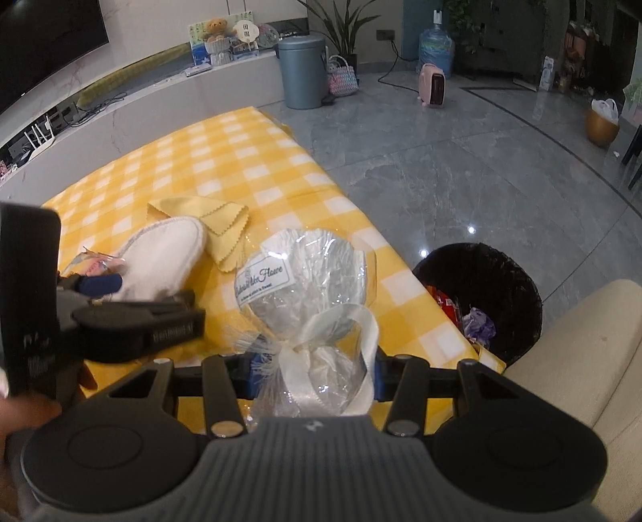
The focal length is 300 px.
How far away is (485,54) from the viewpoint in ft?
5.504

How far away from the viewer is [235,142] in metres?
0.406

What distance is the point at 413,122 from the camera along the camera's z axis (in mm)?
1280

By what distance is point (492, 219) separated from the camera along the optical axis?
2.773 feet

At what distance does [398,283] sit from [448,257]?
308mm

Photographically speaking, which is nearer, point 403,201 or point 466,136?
point 403,201

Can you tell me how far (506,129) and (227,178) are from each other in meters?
1.600

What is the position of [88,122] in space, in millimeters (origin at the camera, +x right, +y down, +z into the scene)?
(-1219, -795, 1108)

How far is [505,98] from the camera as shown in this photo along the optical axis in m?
1.623

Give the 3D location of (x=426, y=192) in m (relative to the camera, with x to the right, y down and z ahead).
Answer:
(0.365, -0.262, 0.936)

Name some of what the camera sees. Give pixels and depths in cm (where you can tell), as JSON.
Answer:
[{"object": "cream seat", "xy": [582, 353]}, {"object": "mitt", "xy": [161, 257], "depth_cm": 25.3}, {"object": "black waste bin", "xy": [482, 297], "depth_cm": 51.0}, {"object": "grey bin", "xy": [301, 72], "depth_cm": 128.0}]

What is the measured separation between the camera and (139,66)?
1.202m

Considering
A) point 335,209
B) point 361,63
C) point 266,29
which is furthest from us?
point 361,63

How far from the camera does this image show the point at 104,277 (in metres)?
0.210

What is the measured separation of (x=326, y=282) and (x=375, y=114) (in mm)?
1477

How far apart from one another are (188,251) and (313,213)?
125 mm

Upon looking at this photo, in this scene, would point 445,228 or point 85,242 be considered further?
point 445,228

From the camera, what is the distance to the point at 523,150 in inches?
44.52
